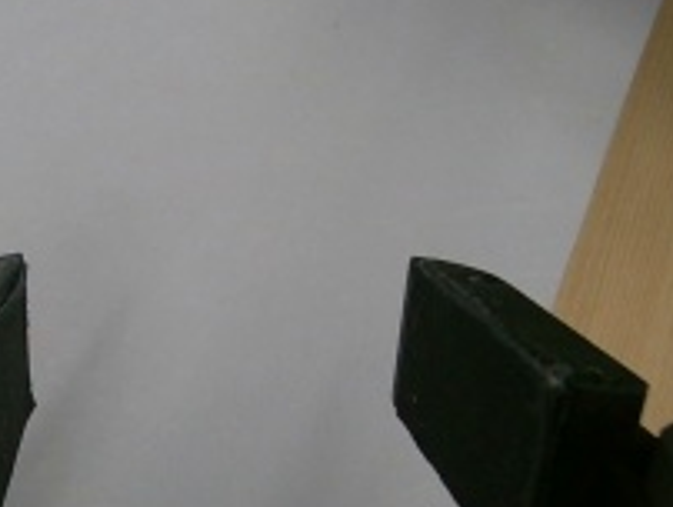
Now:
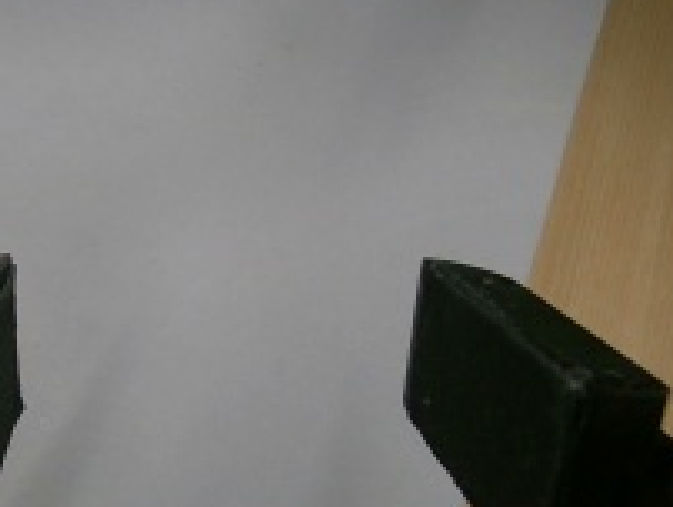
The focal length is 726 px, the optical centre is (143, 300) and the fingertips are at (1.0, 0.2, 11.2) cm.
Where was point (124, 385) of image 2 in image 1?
[128, 375]
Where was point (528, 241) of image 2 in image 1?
[559, 249]
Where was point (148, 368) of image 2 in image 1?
[154, 358]
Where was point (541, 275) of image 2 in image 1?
[569, 284]
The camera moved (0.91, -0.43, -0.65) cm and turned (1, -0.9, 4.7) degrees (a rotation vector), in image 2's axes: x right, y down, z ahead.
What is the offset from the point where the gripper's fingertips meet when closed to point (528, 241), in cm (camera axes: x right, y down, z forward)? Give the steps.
Match in image 1: (559, 249)
Lens distortion: small
Corrected for the turn = (559, 249) rotated by (-1, 0.9, -4.7) degrees = (569, 227)
Parallax in x = 569 - 528 = 41 px
Pixels from centre = 569 - 143 = 426 px
Depth = (focal length × move right - pixels from centre × move ahead) / parallax = (726 × 0.91 - 426 × (-0.65)) / 41 = (660.66 - (-276.9)) / 41 = 937.56 / 41 = 22.9 cm
Right of the camera = (x - centre x) × depth / focal length = (528 - 143) × 22.9 / 726 = 12.1 cm
Down from the camera = (y - centre y) × depth / focal length = (241 - 300) × 22.9 / 726 = -1.9 cm
Offset = (right, down, depth) - fingertips = (12.1, -1.9, 22.9) - (1.0, 0.2, 11.2) = (11.1, -2.1, 11.7) cm
If I closed now, would that point be between the fingertips? no
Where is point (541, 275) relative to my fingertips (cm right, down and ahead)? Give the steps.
Match in image 1: (569, 284)
Lens distortion: small
Corrected for the turn = (569, 284) rotated by (-1, 0.9, -4.7) degrees = (582, 261)
Parallax in x = 582 - 541 = 41 px
Pixels from centre = 582 - 143 = 439 px
Depth = (focal length × move right - pixels from centre × move ahead) / parallax = (726 × 0.91 - 439 × (-0.65)) / 41 = (660.66 - (-285.35)) / 41 = 946.01 / 41 = 23.1 cm
Right of the camera = (x - centre x) × depth / focal length = (541 - 143) × 23.1 / 726 = 12.7 cm
Down from the camera = (y - centre y) × depth / focal length = (275 - 300) × 23.1 / 726 = -0.8 cm
Offset = (right, down, depth) - fingertips = (12.7, -0.8, 23.1) - (1.0, 0.2, 11.2) = (11.7, -1.0, 11.9) cm
If I closed now, would that point be between the fingertips? no
